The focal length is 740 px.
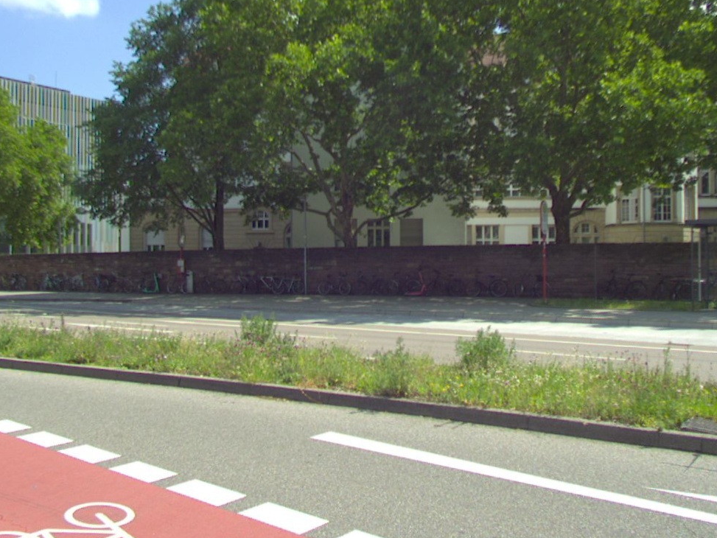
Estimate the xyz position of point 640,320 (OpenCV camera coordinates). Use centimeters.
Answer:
(723, 129, 1926)

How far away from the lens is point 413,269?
33037 millimetres

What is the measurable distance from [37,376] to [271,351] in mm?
2964

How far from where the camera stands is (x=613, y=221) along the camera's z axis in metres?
57.6

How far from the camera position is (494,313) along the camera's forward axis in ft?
74.5

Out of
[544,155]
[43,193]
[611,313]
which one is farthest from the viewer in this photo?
[43,193]

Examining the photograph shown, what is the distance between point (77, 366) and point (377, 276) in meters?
24.9

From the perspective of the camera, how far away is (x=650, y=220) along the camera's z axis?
5569cm

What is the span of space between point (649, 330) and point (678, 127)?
7.28 metres

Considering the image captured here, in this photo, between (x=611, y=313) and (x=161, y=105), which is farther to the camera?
(x=161, y=105)

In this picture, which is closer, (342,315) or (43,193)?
(342,315)

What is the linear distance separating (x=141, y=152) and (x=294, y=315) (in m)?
13.0

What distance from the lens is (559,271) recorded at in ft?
101

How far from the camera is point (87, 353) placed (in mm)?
9543

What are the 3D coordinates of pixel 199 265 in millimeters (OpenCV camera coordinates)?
(-8358, -155, 38228)

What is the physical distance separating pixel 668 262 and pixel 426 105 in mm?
11822

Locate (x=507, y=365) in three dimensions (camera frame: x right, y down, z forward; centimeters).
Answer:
(162, 103, 816)

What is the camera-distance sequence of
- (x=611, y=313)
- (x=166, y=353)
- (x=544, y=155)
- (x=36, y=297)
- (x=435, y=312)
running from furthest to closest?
(x=36, y=297)
(x=544, y=155)
(x=435, y=312)
(x=611, y=313)
(x=166, y=353)

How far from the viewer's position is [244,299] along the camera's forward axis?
34.1m

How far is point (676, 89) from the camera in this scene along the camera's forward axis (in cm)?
2278

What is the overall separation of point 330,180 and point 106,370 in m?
28.6

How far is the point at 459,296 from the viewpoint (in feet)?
105

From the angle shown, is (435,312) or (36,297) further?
(36,297)
